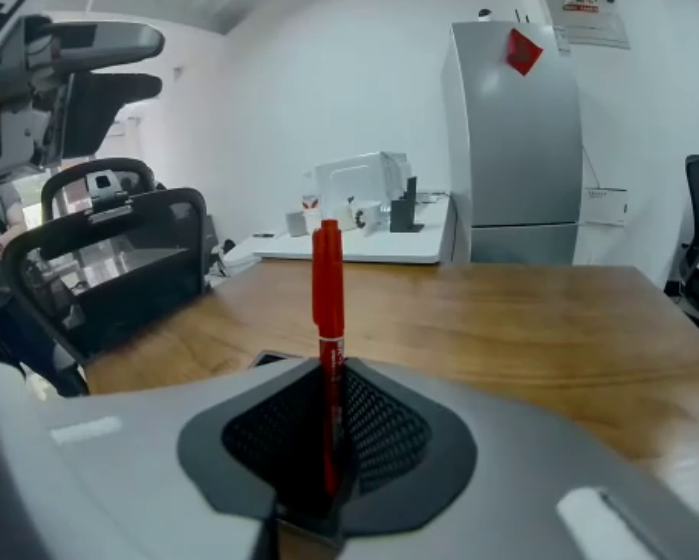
what depth is the red marker @ (x=326, y=302) at
Report lengths in feet. -> about 0.3 feet
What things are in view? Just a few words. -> Marker, gripper, wooden table, fridge, office chairs, white side table
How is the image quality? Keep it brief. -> Bright indoor light, slightly soft, wide-angle distortion
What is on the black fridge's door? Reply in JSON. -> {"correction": "the fridge is silver-grey, not black", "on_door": "a red diamond-shaped decoration"}
